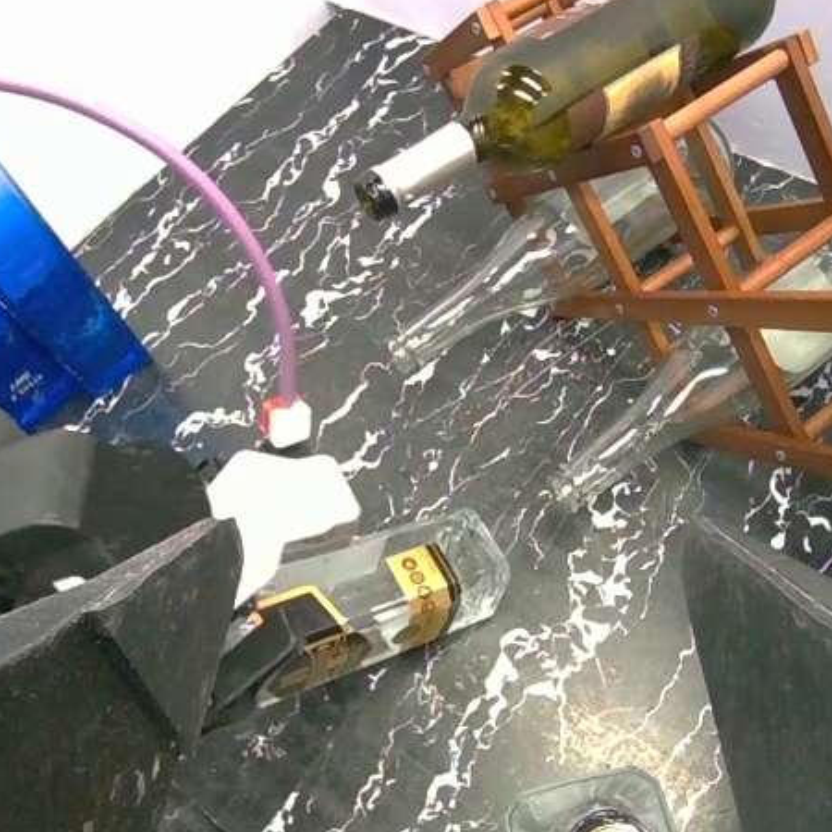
> The wine bottle at (699, 394) - right of the hand or not?
yes
> Figure out whether the wine rack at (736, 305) lies left or right of the hand.
right
> Measured only along the gripper's pointing direction, how far away from the fingertips is the wine bottle at (699, 394)?
10.8 inches
> tcp to the wine rack along the approach axis, how far
10.3 inches
